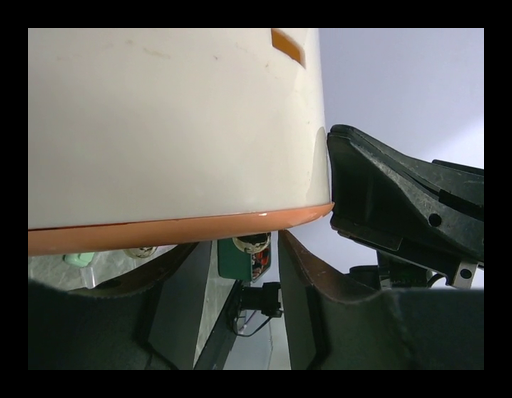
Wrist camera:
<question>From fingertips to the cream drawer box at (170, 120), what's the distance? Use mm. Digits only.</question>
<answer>92</answer>
